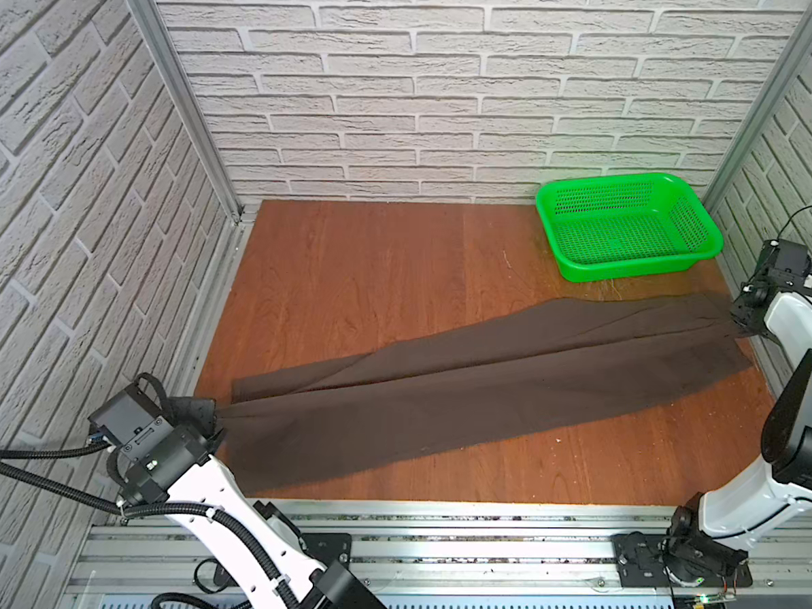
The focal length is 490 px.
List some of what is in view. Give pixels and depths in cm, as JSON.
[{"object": "green plastic basket", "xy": [595, 227], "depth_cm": 121.6}]
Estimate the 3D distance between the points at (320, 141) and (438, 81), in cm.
31.0
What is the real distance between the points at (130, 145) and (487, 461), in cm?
82.9
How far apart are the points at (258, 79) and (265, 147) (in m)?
0.177
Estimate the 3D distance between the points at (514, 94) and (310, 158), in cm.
49.4
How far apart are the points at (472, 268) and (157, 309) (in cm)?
64.5
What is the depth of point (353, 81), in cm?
102.1
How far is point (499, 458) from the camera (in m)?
0.859
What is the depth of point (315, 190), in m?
1.237
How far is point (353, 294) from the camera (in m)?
1.078
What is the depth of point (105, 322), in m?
0.797
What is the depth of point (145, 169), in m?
0.906
